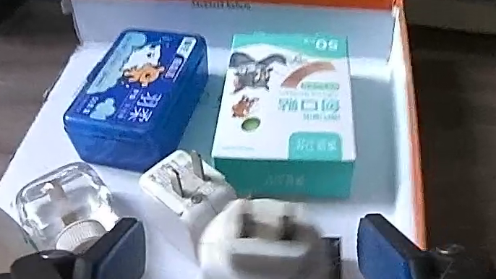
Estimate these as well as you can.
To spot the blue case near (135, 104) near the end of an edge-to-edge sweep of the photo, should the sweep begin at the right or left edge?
Right
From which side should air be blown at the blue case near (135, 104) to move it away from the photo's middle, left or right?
Right
